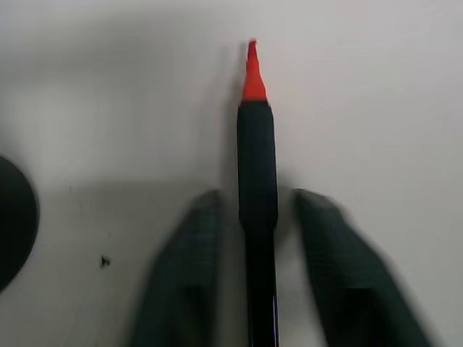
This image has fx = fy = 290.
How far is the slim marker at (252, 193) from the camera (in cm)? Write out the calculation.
Real span ≈ 1.3 cm
Edge pixels: (238, 194), (277, 193)
Apparent span = √((277 − 238)² + (194 − 193)²) = 39 px
Depth = focal length × real span / apparent span = 290 × 1.3 / 39 = 9.7 cm
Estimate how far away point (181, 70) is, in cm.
12.0
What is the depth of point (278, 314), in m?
0.09
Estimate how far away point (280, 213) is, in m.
0.10
